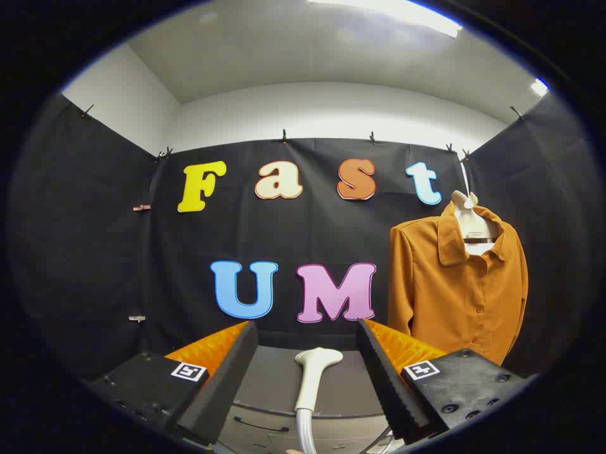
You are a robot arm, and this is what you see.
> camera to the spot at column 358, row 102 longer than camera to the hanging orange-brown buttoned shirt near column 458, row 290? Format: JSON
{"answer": true}
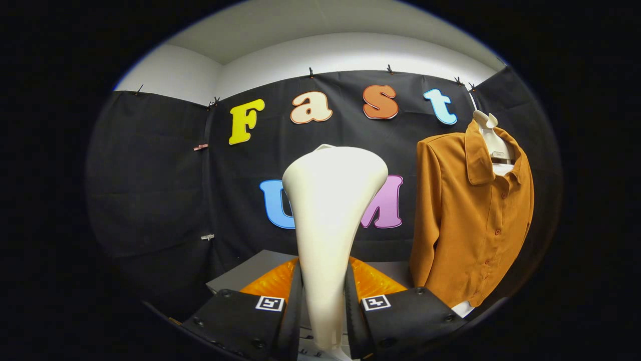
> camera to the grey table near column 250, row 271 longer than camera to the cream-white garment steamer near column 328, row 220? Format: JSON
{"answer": true}
